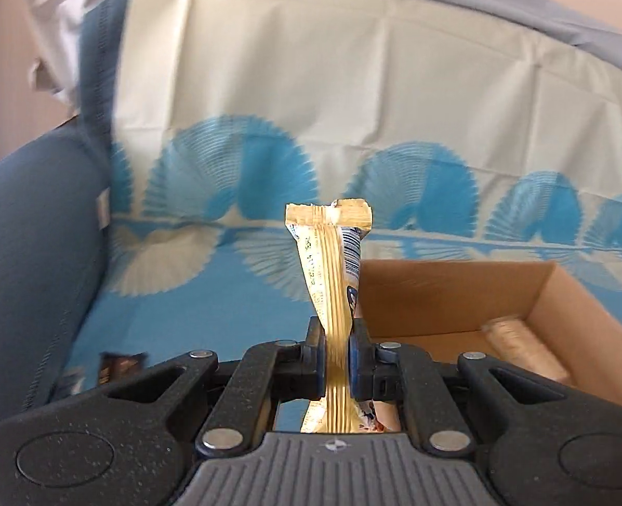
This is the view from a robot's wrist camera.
Depth reading at the point at [434, 348]?
a. 24.9 inches b. 11.0 inches c. 7.3 inches d. 16.5 inches
Answer: d
camera to the point at [571, 106] distance pls
a. 67.0 inches b. 24.2 inches c. 40.3 inches d. 14.5 inches
Answer: b
Relative to the camera, is the point at [519, 382] farther off than the point at [488, 166]?
a. Yes b. No
Answer: b
What distance is the point at [256, 113] from the camera at?
a. 21.2 inches b. 13.9 inches
Answer: a
Does the gap between the lens and the point at [287, 170] exceed 46 inches?
a. No b. Yes
Answer: a
